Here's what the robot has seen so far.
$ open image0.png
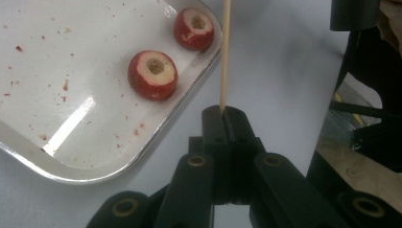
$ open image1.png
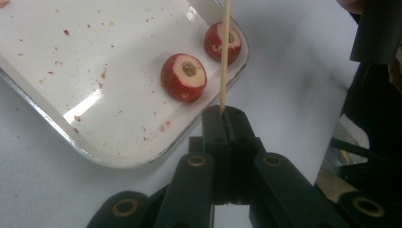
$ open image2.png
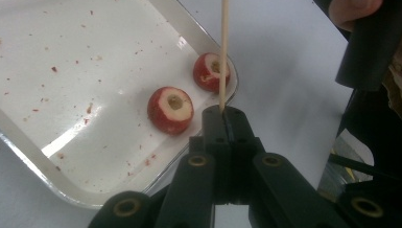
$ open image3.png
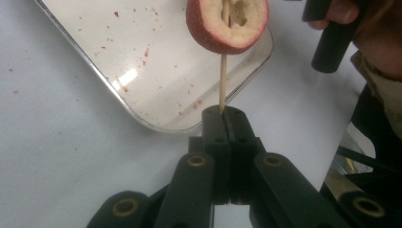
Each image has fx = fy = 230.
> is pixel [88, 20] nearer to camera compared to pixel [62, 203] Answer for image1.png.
no
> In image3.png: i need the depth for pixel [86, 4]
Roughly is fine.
Approximately 13cm.
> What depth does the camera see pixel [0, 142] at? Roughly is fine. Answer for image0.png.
Its depth is about 9cm.
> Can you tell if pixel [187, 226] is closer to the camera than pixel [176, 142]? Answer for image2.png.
yes
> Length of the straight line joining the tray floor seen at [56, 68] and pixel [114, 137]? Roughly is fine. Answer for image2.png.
Roughly 5cm in a straight line.
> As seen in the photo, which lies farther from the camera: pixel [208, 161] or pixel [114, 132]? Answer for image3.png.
I think pixel [114, 132].
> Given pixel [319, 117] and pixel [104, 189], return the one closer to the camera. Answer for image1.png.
Pixel [104, 189] is in front.
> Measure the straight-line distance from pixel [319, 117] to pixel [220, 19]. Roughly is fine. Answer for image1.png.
Approximately 14cm.
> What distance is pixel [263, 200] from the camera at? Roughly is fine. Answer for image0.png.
Looks like 7cm.
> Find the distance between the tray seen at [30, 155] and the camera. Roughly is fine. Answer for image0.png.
It's about 10cm away.
